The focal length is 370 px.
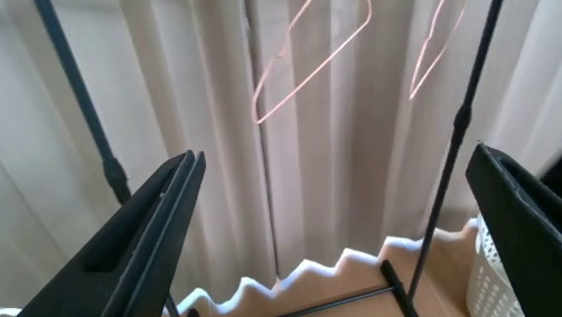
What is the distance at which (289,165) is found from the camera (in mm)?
1093

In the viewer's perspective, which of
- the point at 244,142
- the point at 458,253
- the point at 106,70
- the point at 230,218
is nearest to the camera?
the point at 106,70

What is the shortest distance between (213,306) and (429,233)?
82.7 cm

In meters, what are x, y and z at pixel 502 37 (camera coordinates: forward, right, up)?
(0.975, 0.609, 0.334)

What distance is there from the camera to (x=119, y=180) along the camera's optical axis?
0.67 metres

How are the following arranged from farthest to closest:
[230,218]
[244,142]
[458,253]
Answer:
[458,253] → [230,218] → [244,142]

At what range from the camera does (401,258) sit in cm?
144.9

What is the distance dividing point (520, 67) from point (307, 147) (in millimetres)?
677

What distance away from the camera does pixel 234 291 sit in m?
1.38

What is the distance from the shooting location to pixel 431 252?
1467 mm

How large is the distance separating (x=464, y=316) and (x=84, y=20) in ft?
4.63

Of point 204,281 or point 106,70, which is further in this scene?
point 204,281

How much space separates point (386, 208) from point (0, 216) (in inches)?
45.03

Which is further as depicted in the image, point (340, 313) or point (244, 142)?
point (340, 313)

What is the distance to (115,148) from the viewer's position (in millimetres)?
908

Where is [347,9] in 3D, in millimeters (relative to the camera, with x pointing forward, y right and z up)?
(848, 154, 343)

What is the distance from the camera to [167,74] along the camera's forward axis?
0.82 m

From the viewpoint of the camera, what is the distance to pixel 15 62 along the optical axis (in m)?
0.79

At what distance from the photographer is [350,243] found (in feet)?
4.71

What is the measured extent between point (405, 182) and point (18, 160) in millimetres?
1098

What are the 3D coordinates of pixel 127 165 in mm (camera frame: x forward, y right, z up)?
(942, -383, -17)

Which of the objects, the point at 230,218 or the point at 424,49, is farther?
the point at 230,218

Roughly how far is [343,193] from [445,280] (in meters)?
0.58
